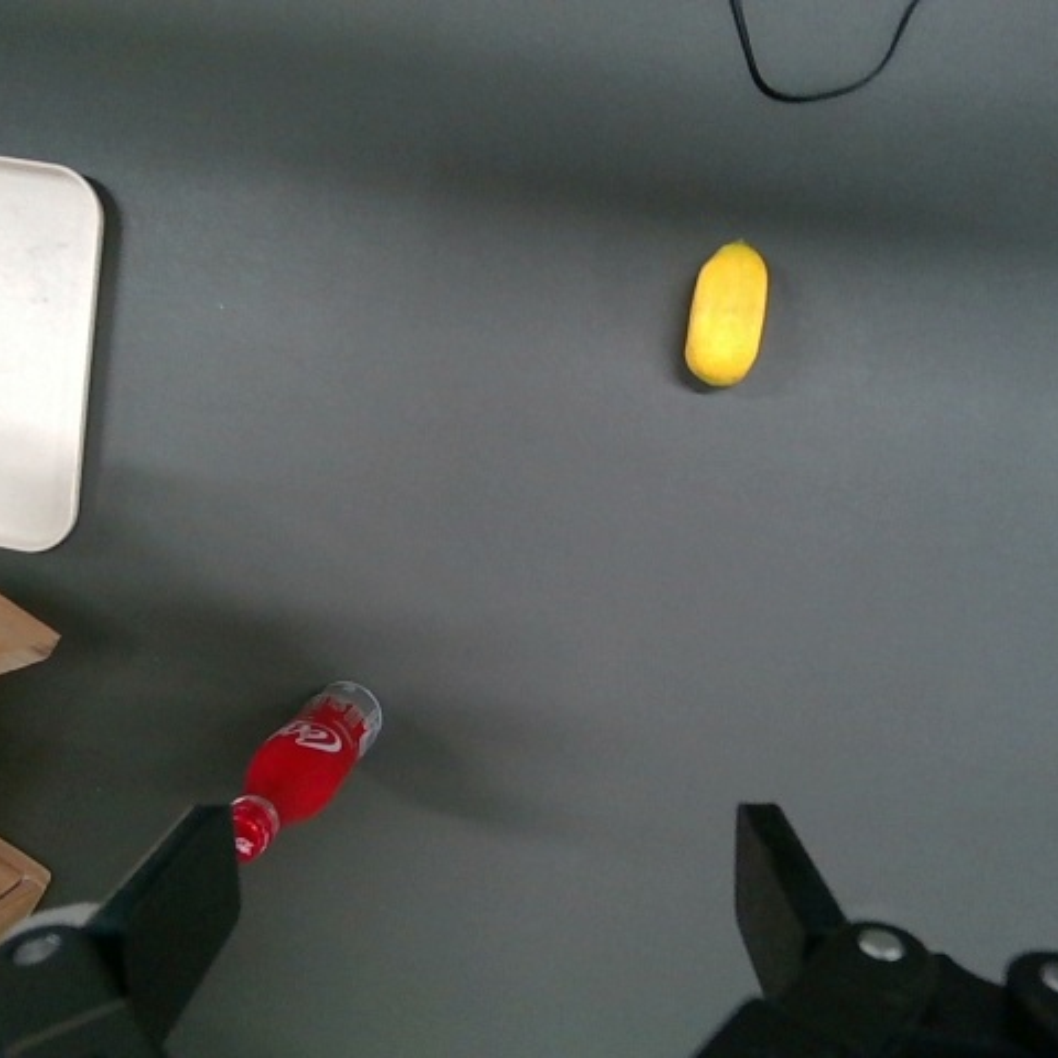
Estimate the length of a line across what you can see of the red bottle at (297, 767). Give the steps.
Physical span ≈ 5.1 cm
Edges: (268, 738), (329, 799)
Apparent span = √((329 - 268)² + (799 - 738)²) = 86 px
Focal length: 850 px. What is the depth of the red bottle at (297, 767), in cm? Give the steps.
Distance = focal length · physical span / apparent span = 850 · 5.1 / 86 = 50.4 cm
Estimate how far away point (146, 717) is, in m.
0.63
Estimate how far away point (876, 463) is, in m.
0.57
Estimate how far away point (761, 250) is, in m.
0.56
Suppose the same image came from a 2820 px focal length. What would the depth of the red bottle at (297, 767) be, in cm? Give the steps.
Distance = focal length · physical span / apparent span = 2820 · 5.1 / 86 = 167.2 cm
